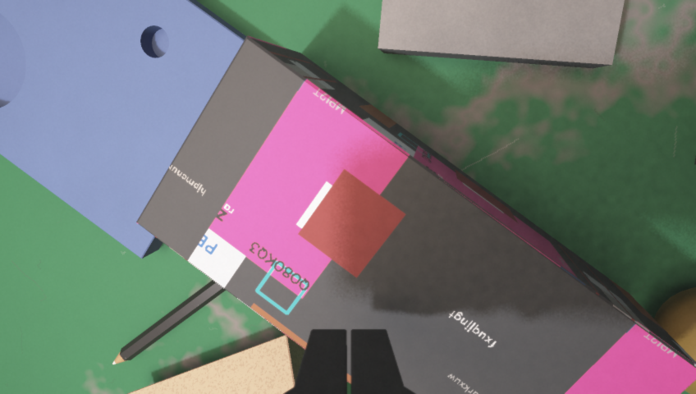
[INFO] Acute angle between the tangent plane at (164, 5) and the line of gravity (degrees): 90
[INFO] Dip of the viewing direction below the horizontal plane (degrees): 75
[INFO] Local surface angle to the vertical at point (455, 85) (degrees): 90
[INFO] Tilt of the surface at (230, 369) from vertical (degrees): 51
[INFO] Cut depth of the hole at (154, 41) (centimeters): 0.9
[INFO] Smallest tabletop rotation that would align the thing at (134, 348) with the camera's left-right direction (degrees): 38
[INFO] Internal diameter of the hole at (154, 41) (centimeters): 1.3
